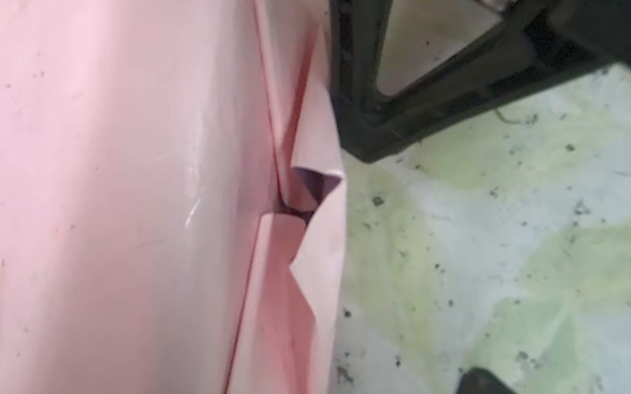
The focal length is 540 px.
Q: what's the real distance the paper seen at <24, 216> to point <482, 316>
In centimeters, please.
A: around 13.4 cm
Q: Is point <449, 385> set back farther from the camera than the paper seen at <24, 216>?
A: yes
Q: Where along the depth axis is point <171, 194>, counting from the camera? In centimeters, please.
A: around 12.4 cm
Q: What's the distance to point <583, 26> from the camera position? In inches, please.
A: around 3.5 in
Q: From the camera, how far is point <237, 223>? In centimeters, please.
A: around 12.9 cm
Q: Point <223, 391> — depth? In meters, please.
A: around 0.123 m
